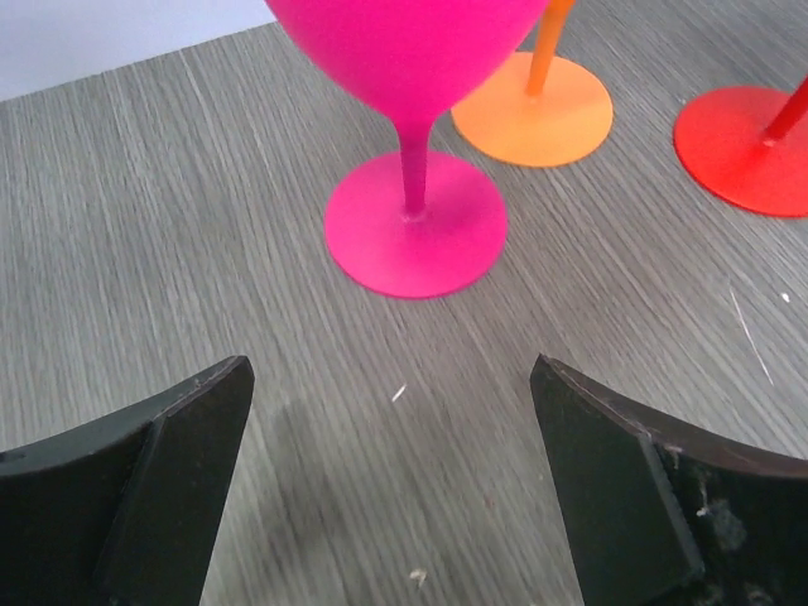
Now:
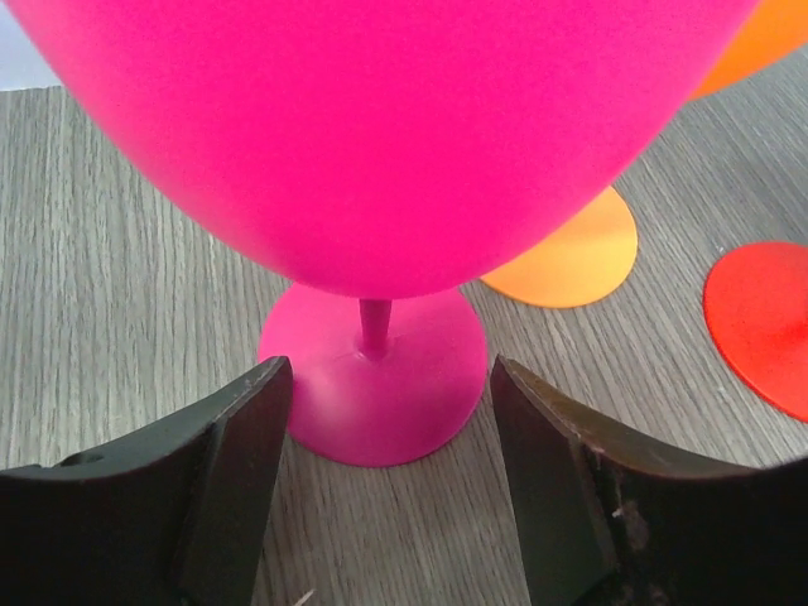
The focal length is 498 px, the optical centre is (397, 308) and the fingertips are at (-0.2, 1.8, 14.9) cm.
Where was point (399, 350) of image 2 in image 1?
[437, 211]
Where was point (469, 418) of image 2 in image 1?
[499, 254]
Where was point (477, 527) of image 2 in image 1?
[521, 326]
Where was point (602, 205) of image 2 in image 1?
[577, 82]
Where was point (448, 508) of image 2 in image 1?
[496, 317]
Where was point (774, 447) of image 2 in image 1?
[745, 237]
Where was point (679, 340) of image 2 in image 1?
[658, 173]
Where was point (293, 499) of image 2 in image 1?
[376, 330]
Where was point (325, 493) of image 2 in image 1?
[399, 321]
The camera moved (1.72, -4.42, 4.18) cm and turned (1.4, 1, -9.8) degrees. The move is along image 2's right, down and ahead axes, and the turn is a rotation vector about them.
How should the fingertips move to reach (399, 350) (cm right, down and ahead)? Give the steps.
In image 1: (437, 211)
Lens distortion: small
With the camera's turn undone = (437, 211) rotated by (-1.4, -1, 9.8) degrees = (443, 231)
Disparity in y = 231 - 350 = -119 px
Pixels from centre = 231 - 308 = -77 px
Depth = (focal length · move down - pixels from centre · move ahead) / disparity = (498 · (-4.42) - (-77) · 4.18) / (-119) = (-2201.16 - (-321.86)) / (-119) = -1879.3 / (-119) = 15.8 cm
Right of the camera = (x - centre x) · depth / focal length = (399 - 397) · 15.8 / 498 = 0.1 cm
Down from the camera = (y - centre y) · depth / focal length = (350 - 308) · 15.8 / 498 = 1.3 cm
Offset = (right, down, depth) - fingertips = (0.1, 1.3, 15.8) - (-0.2, 1.8, 14.9) = (0.3, -0.5, 0.9) cm
If I closed now, would that point be between the fingertips? maybe
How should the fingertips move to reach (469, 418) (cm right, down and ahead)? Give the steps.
In image 1: (499, 254)
Lens distortion: small
With the camera's turn undone = (499, 254) rotated by (-1.4, -1, 9.8) degrees = (496, 284)
Disparity in y = 284 - 418 = -134 px
Pixels from centre = 284 - 308 = -24 px
Depth = (focal length · move down - pixels from centre · move ahead) / disparity = (498 · (-4.42) - (-24) · 4.18) / (-134) = (-2201.16 - (-100.32)) / (-134) = -2100.84 / (-134) = 15.7 cm
Right of the camera = (x - centre x) · depth / focal length = (469 - 397) · 15.7 / 498 = 2.3 cm
Down from the camera = (y - centre y) · depth / focal length = (418 - 308) · 15.7 / 498 = 3.5 cm
Offset = (right, down, depth) - fingertips = (2.3, 3.5, 15.7) - (-0.2, 1.8, 14.9) = (2.5, 1.7, 0.8) cm
If I closed now, would that point be between the fingertips? maybe
